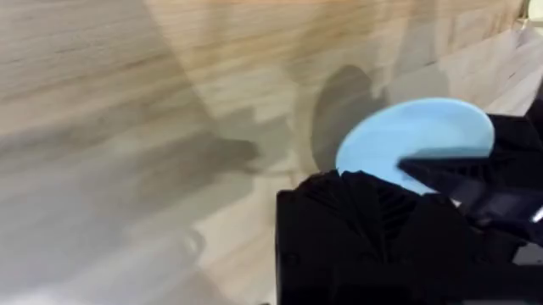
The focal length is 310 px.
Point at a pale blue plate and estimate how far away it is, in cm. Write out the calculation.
Pixel: (438, 127)
Endpoints: (357, 125), (475, 156)
Apparent size = √((475 − 357)² + (156 − 125)²) = 122 px
Physical size ≈ 9.7 cm
Depth = focal length × physical size ÷ apparent size = 310 × 9.7 ÷ 122 = 24.6 cm
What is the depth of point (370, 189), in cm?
17.0
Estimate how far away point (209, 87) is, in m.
0.176
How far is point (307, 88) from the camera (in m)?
0.232
